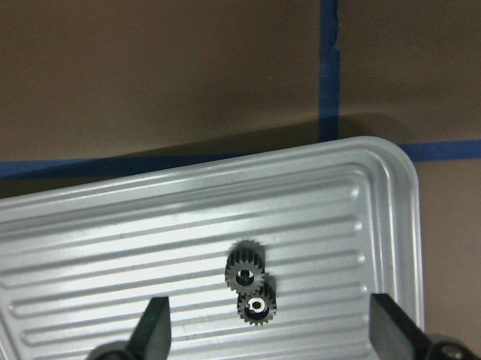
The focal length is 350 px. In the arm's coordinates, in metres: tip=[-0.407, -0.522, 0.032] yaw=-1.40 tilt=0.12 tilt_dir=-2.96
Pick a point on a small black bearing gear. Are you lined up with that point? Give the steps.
Small black bearing gear: at (244, 268)
Spot straight below the gripper: (264, 278)
Gap right in the picture ≈ -0.010 m
Gap up in the picture ≈ 0.006 m
Picture right, in the arm's axes = (cos(yaw), sin(yaw)) = (cos(-1.40), sin(-1.40)) = (0.170, -0.985)
Picture up, in the arm's axes = (-sin(yaw), cos(yaw)) = (0.985, 0.170)
Move = gap right × picture right + gap up × picture up = -0.010 × (0.170, -0.985) + 0.006 × (0.985, 0.170) = (0.004, 0.011) m
Target = tip + move = (-0.407, -0.522) + (0.004, 0.011) = (-0.403, -0.511) m
Length of the move = √(0.004² + 0.011²) = 0.012 m
Lined up (within 0.02 m)? 0.012 < 0.02, so yes
